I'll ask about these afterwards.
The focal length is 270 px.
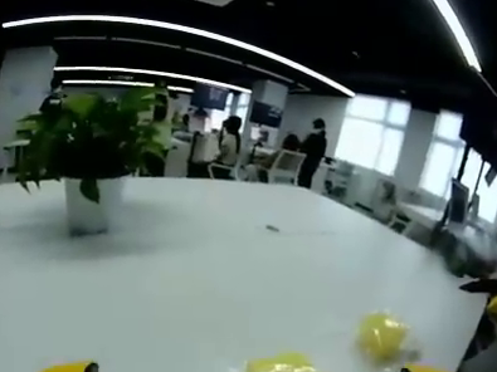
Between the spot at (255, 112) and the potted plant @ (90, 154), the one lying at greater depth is the spot at (255, 112).
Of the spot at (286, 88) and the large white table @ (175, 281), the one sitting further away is the spot at (286, 88).
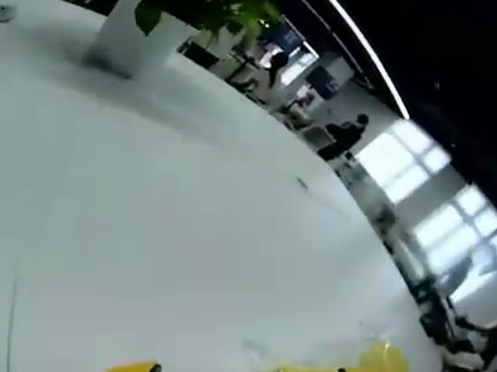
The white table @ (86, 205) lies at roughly 0.17 m from the camera.
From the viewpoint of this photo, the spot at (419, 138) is 4.68 m away.
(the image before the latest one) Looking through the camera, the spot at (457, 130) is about 3.65 m away.
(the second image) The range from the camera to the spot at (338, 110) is 6.07 m.
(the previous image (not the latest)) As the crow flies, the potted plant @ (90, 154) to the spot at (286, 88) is 6.65 m.
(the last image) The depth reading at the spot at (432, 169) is 4.33 m.
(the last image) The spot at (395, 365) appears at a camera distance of 0.24 m.
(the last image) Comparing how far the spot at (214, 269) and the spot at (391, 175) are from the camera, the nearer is the spot at (214, 269).
